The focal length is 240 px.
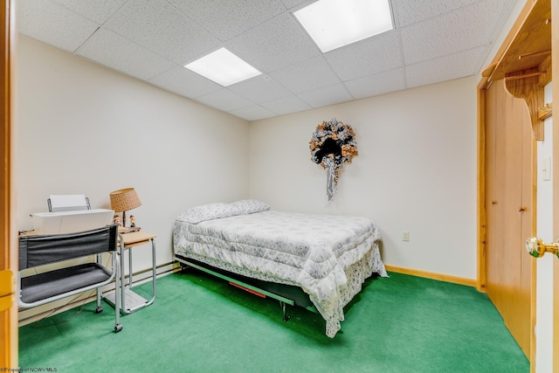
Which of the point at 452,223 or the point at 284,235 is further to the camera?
the point at 452,223

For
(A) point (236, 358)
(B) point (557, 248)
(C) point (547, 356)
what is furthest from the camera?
(A) point (236, 358)

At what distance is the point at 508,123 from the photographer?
5.77 ft

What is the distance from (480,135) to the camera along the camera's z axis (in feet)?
7.95

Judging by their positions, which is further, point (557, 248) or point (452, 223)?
point (452, 223)

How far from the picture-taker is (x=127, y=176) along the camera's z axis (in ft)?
8.41

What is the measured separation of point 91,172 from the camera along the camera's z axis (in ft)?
7.51

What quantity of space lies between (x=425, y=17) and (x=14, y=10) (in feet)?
7.06

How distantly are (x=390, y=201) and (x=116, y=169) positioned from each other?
316 cm

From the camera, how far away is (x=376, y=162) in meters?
3.06

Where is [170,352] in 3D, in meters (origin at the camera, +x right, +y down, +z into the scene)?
(-0.71, 1.08, 1.55)

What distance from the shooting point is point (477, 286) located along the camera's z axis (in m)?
2.45

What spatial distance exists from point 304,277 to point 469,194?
6.90 feet

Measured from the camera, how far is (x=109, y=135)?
2.43m

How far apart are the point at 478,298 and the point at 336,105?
8.85 feet

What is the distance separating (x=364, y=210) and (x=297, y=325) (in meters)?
1.80

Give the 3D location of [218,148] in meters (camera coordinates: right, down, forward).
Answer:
(-0.94, -0.59, 3.66)

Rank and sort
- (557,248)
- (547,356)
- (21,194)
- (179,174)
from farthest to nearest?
(179,174) → (21,194) → (547,356) → (557,248)

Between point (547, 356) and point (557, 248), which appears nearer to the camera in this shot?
point (557, 248)

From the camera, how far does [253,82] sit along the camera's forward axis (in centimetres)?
273

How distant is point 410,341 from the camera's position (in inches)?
64.4

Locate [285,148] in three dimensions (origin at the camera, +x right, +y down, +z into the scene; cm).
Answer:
(9, -63, 387)

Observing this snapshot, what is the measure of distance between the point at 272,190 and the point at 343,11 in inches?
107
